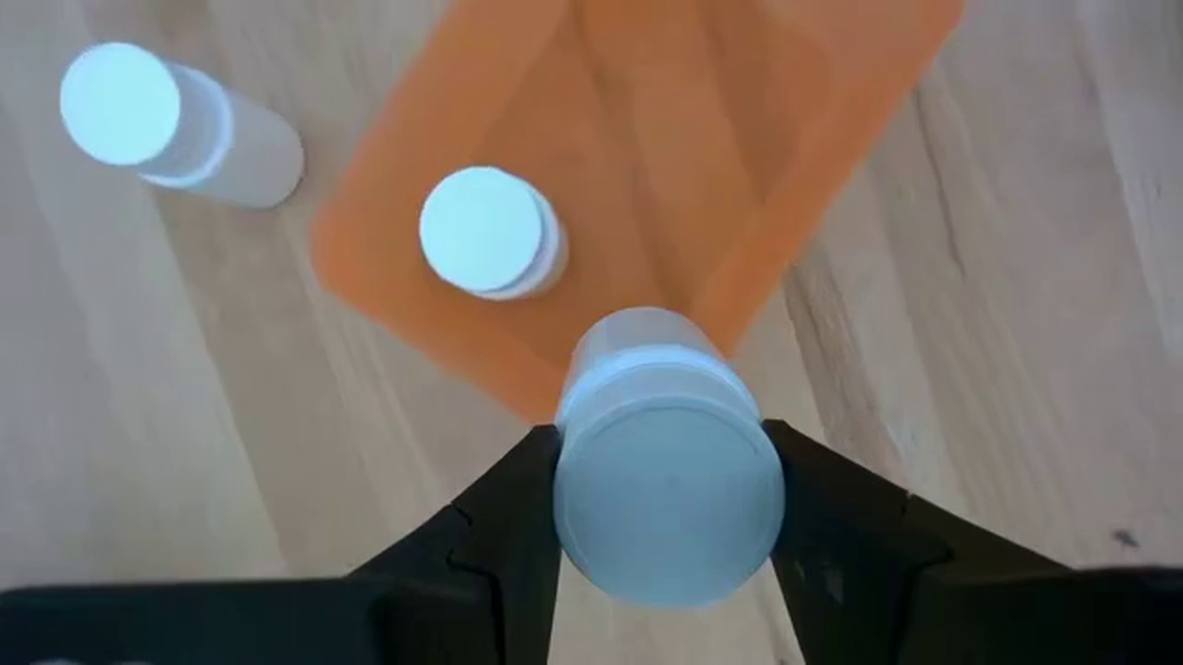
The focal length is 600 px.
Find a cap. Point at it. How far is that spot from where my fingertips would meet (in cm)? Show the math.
Where the fingertips would meet: at (652, 443), depth: about 11.0 cm
Cap: at (121, 93), depth: about 16.2 cm
Forward = object depth - fingertip depth = 16.2 - 11.0 = 5.2 cm
Right of the fingertips: about -14.0 cm
Down from the fingertips: about -8.6 cm
Straight-line distance = sqrt(forward^2 + right^2 + down^2) = sqrt(5.2^2 + (-14.0)^2 + (-8.6)^2) = 17.2 cm
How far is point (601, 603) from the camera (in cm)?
24.6
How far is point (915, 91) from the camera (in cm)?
22.5
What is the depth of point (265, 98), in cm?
23.0
